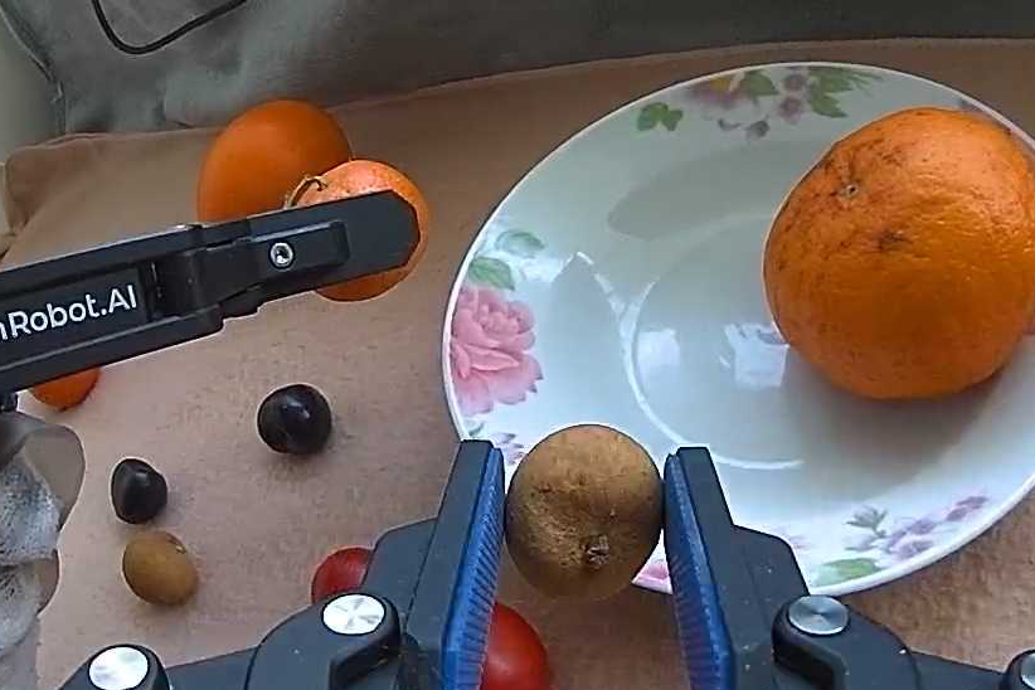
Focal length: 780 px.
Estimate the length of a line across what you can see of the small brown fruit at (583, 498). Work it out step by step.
True size ≈ 2.8 cm
Edge pixels: (583, 424), (583, 601)
Size in the image = 601 - 424 = 177 px
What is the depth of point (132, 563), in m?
0.206
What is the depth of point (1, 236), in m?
0.456
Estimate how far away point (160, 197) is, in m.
0.406
